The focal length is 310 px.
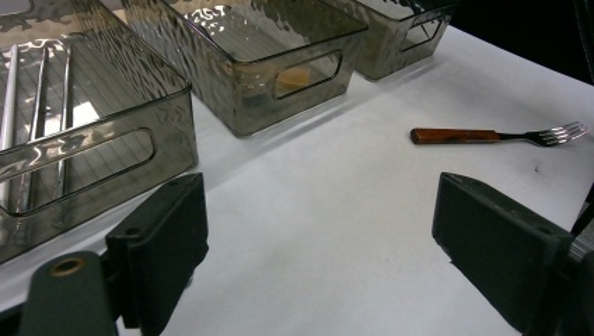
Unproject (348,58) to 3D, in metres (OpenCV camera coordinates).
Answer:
(0.051, -0.110, 0.304)

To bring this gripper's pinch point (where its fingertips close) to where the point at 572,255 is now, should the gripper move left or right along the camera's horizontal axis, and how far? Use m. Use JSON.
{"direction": "right", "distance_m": 0.045}

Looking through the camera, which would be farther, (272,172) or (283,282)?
(272,172)

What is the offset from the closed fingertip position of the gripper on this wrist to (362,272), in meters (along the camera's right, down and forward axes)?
(0.035, 0.064, 0.095)

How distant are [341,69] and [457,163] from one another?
148mm

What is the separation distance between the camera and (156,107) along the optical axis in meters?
0.184

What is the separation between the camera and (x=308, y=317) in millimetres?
184

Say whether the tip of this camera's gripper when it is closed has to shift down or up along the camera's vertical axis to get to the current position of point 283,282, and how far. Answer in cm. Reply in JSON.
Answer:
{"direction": "down", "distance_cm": 6.6}

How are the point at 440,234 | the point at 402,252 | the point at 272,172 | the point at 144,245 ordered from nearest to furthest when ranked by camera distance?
1. the point at 144,245
2. the point at 440,234
3. the point at 402,252
4. the point at 272,172

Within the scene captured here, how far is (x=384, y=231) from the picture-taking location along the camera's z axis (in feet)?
0.763

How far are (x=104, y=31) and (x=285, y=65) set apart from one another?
185 millimetres

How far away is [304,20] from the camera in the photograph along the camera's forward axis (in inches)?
13.94

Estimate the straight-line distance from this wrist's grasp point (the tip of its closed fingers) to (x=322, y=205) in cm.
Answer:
13.0

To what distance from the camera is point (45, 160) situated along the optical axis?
0.157 metres

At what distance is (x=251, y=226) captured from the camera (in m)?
0.220

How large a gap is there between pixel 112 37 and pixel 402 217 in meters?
0.300

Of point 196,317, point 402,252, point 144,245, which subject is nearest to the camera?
point 144,245

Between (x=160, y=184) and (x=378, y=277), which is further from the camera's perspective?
(x=160, y=184)

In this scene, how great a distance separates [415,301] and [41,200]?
0.863ft

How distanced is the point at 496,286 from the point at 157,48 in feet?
1.203

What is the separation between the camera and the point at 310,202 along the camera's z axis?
242mm

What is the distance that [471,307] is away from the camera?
202 mm

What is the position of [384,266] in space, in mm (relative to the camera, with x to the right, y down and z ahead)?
(62, 69, 213)

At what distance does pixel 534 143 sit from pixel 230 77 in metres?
0.335

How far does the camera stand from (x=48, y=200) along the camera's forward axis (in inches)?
8.29

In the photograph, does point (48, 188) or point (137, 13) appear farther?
point (137, 13)

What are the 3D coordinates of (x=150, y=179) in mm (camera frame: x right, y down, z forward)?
(-106, 8, 220)
